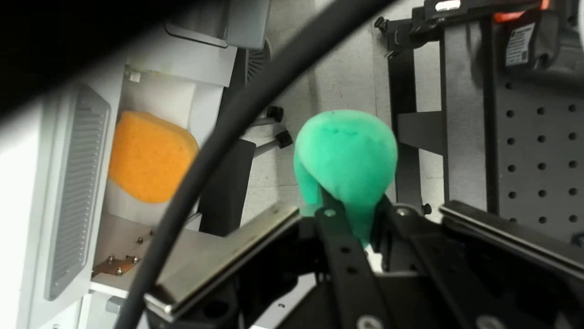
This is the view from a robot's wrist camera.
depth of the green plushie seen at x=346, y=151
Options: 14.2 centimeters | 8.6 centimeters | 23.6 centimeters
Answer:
14.2 centimeters
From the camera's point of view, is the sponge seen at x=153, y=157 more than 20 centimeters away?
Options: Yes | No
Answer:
Yes
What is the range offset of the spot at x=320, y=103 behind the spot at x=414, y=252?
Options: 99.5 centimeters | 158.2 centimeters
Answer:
99.5 centimeters
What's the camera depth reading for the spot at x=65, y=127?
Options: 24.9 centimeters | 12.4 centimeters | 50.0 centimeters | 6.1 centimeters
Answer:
24.9 centimeters
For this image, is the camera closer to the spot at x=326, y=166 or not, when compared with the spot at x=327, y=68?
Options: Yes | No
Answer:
Yes
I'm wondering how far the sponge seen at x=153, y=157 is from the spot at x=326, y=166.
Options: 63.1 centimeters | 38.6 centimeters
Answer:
38.6 centimeters
